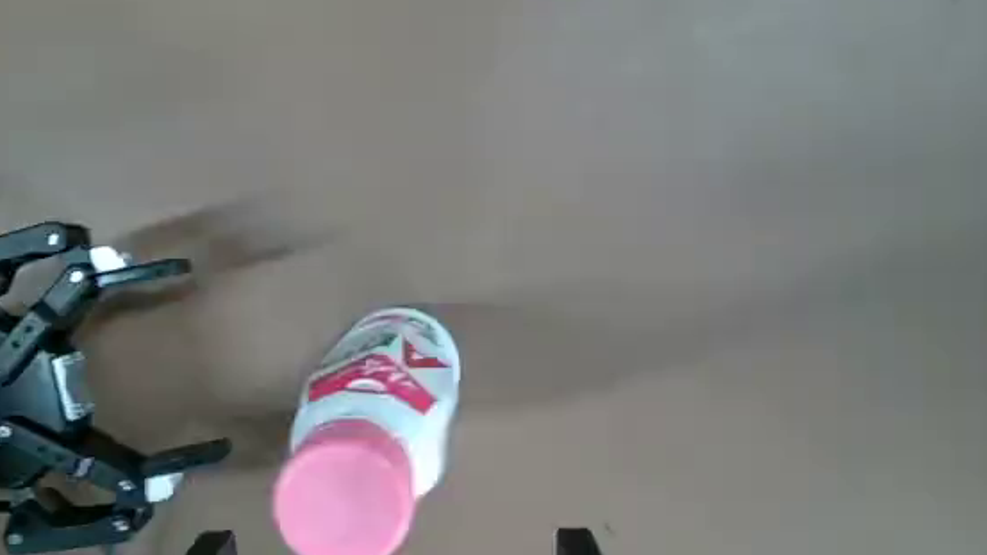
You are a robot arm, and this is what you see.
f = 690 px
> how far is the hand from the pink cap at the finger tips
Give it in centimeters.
The pink cap lies roughly 3.9 cm from the fingertips.
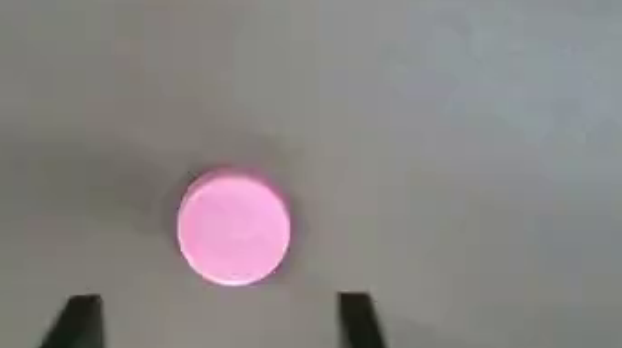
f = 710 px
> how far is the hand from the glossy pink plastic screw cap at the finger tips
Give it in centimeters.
The glossy pink plastic screw cap lies roughly 8.7 cm from the fingertips.
